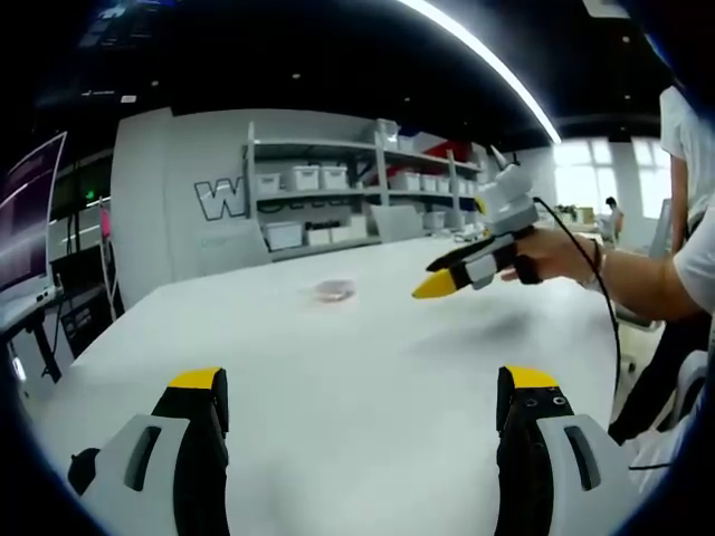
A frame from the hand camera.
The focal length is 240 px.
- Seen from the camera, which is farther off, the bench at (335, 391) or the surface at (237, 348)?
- The surface at (237, 348).
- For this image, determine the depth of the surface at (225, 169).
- 179.9 cm.
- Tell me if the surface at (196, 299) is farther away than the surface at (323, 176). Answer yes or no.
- No.
